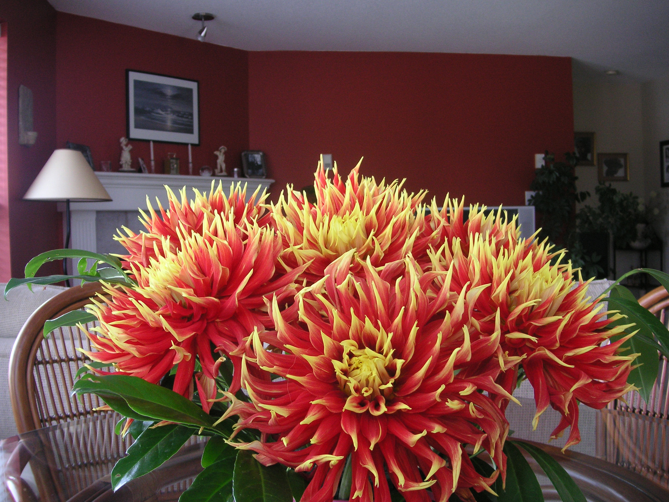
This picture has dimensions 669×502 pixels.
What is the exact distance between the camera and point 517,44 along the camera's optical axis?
18.2 feet

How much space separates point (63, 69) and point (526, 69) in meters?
4.68

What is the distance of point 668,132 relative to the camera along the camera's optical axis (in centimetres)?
724

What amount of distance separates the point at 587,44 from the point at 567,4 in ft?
4.12

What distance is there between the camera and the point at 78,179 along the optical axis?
11.2ft

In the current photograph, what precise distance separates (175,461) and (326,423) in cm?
39

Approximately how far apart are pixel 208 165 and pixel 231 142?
0.36 metres

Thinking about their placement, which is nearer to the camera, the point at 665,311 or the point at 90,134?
the point at 665,311

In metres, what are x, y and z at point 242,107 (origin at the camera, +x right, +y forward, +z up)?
(-0.96, 5.52, 1.49)

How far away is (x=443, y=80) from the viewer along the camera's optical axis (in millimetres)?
5816

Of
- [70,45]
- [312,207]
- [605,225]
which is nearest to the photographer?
[312,207]

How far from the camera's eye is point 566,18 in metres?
4.88

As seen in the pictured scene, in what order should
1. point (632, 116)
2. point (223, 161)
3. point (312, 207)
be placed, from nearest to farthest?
point (312, 207), point (223, 161), point (632, 116)

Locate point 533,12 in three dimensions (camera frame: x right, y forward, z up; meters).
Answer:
(1.76, 4.70, 2.11)

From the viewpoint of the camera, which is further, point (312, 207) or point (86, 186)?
point (86, 186)

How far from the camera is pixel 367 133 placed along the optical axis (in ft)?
18.7

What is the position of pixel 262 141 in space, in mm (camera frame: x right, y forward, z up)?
(-760, 5590, 1152)

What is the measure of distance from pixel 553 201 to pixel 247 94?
3.46m

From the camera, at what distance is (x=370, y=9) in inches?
176

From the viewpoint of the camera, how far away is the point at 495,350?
229mm

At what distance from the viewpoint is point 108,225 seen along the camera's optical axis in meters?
4.68

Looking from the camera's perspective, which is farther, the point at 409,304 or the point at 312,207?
the point at 312,207

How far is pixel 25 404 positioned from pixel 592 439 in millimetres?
1129
